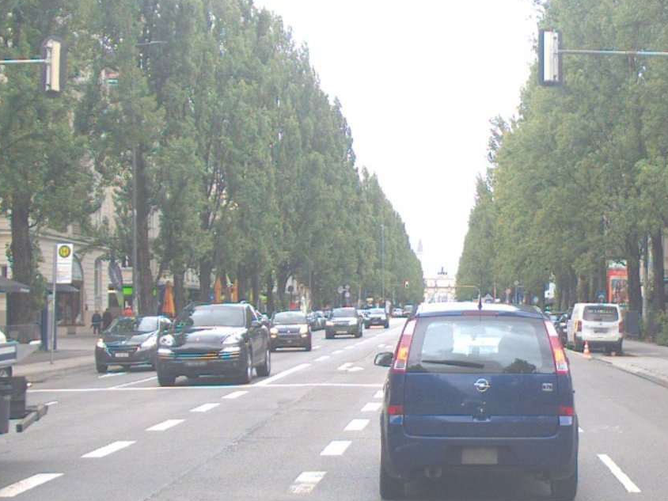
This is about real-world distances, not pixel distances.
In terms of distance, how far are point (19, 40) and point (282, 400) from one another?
31.2 metres

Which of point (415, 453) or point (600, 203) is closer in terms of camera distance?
point (415, 453)

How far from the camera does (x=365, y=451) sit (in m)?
14.5

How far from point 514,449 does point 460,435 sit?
1.40 ft

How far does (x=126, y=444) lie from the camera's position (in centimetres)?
1562

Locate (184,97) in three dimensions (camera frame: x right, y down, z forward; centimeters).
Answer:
(-823, -805, 7287)

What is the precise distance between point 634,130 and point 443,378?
153ft

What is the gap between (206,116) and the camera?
8052cm

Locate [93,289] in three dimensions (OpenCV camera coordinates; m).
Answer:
(-14.87, 2.34, 82.22)

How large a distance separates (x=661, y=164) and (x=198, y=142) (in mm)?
38353

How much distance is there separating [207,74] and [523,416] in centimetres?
7138

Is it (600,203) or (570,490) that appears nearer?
(570,490)

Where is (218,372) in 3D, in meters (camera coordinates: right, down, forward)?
(-2.43, 2.47, 27.54)

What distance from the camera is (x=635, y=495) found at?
10.8m

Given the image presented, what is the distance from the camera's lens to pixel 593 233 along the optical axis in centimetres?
7190

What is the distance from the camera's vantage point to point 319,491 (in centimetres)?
1111

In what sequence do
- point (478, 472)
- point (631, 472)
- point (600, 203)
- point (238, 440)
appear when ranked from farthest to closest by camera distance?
point (600, 203) > point (238, 440) > point (631, 472) > point (478, 472)

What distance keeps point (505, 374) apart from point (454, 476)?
956mm

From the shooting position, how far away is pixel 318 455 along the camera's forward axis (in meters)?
14.0

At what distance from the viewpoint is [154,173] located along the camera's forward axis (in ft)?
229

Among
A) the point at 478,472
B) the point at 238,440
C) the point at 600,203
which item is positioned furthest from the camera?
the point at 600,203

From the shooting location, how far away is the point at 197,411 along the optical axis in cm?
2037
